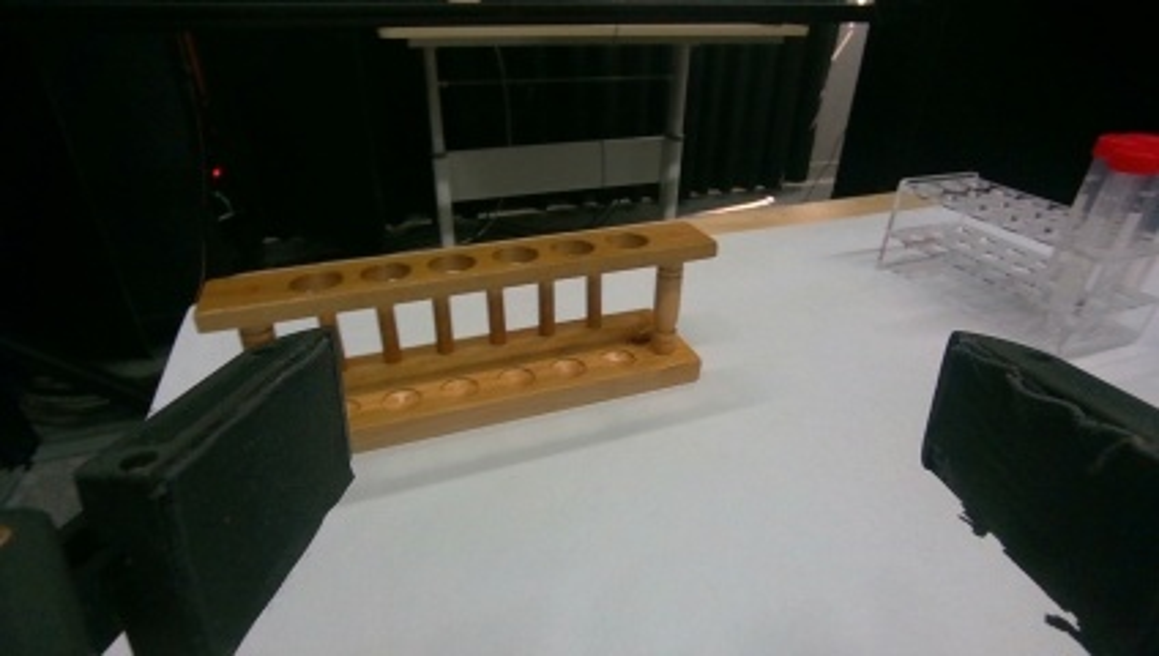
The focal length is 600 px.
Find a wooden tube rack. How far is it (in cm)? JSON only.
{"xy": [457, 384], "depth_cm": 31.8}
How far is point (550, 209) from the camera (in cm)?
238.5
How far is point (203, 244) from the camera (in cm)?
127.6
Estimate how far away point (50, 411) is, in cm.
120.2
